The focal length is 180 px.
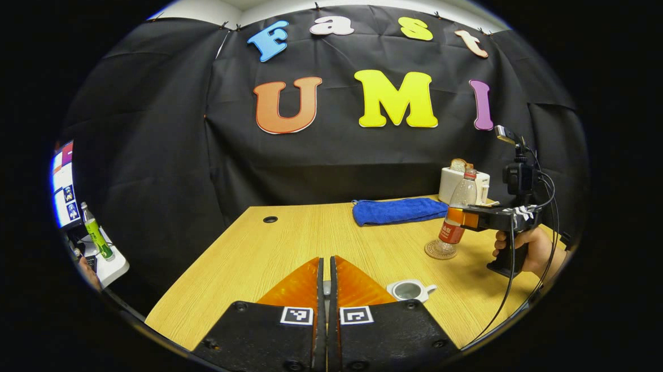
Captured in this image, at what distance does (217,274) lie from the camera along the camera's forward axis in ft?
0.953

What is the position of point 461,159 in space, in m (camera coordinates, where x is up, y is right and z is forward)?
(0.118, 0.522, 0.581)

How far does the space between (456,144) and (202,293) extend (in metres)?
1.029

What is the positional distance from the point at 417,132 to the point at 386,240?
51.9cm

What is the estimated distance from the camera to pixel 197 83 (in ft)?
1.799

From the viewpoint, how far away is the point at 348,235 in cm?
49.4

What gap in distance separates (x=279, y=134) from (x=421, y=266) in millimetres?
719

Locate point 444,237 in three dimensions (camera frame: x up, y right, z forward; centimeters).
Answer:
(-12.0, 23.5, 30.8)

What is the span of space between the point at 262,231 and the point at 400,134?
66.0 centimetres

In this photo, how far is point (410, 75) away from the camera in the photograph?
60.2cm

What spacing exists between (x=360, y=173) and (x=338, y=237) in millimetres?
336

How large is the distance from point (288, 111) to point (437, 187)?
0.767 m

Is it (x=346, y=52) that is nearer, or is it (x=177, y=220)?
(x=177, y=220)

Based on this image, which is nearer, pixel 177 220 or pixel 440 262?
pixel 440 262

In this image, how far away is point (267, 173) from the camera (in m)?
0.739

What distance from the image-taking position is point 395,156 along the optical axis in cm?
69.2

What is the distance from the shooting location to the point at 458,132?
0.635 metres

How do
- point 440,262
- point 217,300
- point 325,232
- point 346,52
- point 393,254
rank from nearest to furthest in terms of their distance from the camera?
point 217,300 < point 440,262 < point 393,254 < point 325,232 < point 346,52

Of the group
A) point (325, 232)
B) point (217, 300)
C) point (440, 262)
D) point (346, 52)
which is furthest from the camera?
point (346, 52)

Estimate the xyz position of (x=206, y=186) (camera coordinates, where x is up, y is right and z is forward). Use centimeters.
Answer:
(-0.3, -57.9, 69.3)

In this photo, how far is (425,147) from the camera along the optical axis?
0.674 meters

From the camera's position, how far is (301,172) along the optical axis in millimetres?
729

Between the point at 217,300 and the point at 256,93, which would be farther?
the point at 256,93
